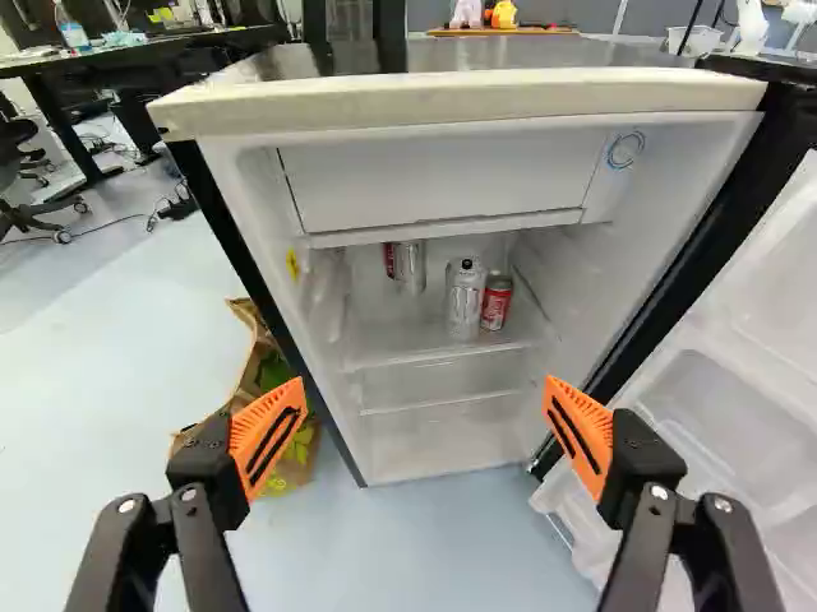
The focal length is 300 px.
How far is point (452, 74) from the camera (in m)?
0.201
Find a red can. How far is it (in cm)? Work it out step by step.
Position in the image: (497, 302)
Edge pixels: (492, 331), (501, 273)
Span in the image = √((501 - 492)² + (331 - 273)²) = 59 px
Actual span ≈ 10.9 cm
Depth = focal length × actual span / span in the image = 300 × 10.9 / 59 = 55.4 cm
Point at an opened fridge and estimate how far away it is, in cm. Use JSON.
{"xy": [458, 105], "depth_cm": 19.7}
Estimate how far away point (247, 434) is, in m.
0.129
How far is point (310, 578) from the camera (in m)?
0.625
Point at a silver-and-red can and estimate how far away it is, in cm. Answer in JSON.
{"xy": [409, 265], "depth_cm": 58.6}
